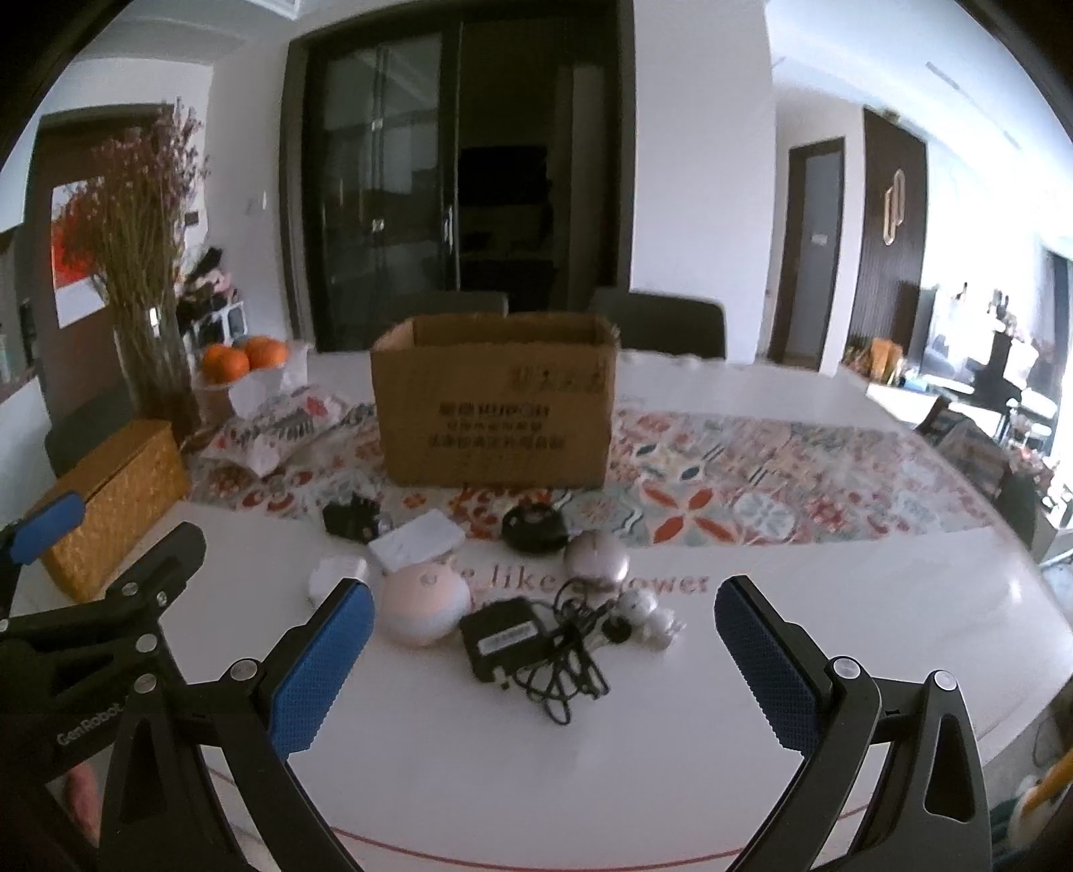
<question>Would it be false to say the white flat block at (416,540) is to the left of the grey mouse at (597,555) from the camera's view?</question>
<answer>No</answer>
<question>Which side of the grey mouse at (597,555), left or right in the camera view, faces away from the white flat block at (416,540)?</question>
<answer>Right</answer>
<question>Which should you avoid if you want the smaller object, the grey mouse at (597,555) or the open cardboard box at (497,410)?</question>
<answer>The open cardboard box</answer>
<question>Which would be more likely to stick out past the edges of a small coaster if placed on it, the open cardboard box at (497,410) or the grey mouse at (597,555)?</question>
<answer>The open cardboard box</answer>
